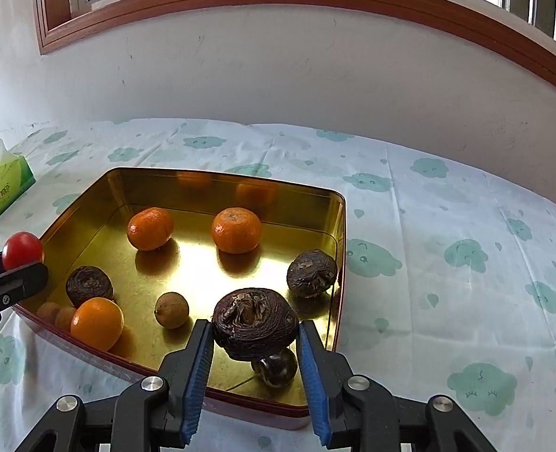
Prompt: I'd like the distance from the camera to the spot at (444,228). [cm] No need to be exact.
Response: The depth is 29cm.

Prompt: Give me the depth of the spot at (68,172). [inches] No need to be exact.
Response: 14in, roughly.

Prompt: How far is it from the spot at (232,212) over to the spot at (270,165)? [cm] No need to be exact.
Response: About 15cm, straight-line.

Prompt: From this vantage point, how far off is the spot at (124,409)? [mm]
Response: It's about 57mm away.

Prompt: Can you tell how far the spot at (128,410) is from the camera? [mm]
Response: Roughly 57mm.

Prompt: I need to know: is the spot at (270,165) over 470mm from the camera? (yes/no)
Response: No.

